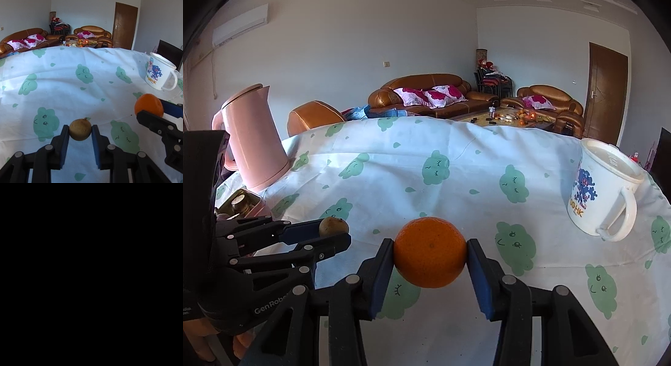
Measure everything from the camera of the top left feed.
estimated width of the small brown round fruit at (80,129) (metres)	0.025
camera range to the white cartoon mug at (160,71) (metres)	0.212
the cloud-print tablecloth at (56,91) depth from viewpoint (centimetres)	21.0
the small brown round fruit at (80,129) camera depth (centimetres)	10.4
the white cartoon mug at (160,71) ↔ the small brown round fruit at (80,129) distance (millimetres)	277
